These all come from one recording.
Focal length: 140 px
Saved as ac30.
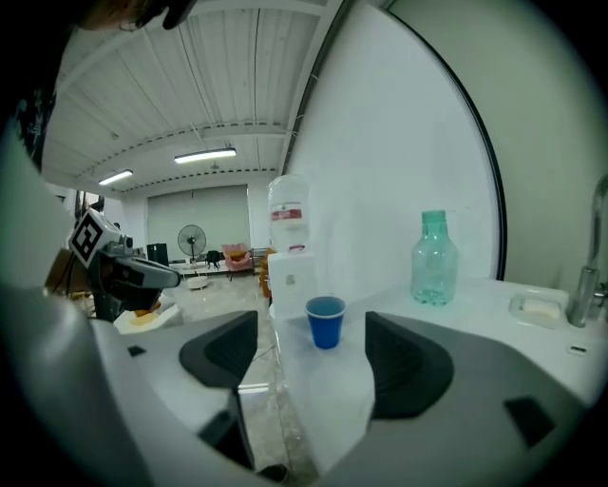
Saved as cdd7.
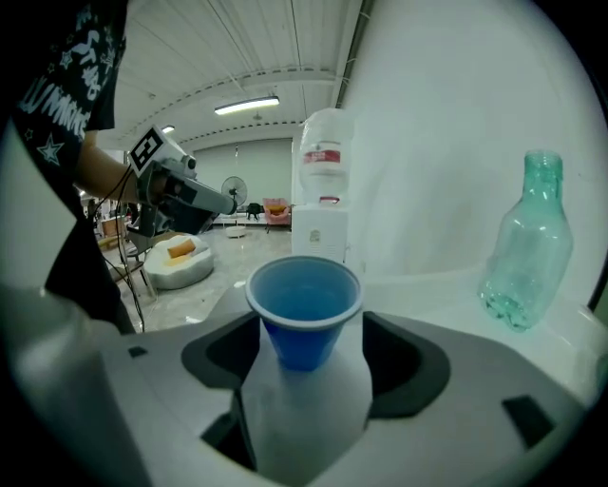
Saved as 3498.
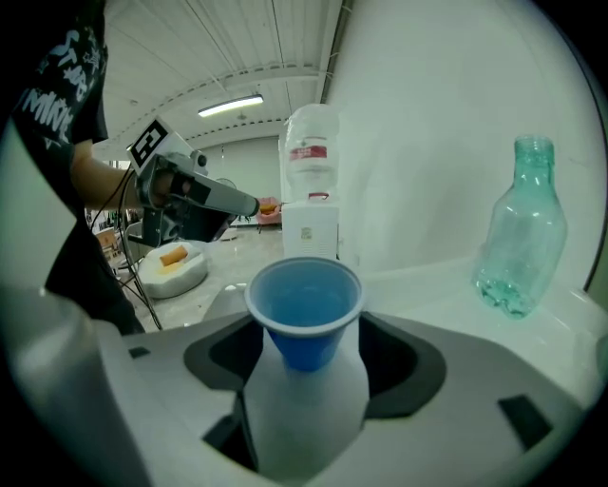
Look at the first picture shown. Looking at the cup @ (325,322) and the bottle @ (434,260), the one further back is the bottle.
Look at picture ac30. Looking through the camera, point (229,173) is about 3.69 m away.
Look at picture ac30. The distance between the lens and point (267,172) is 3.94 m.
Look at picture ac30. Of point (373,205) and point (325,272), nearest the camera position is point (373,205).
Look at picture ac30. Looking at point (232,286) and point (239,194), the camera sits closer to point (232,286).
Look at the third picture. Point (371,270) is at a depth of 0.88 m.
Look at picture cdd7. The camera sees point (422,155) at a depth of 0.44 m.
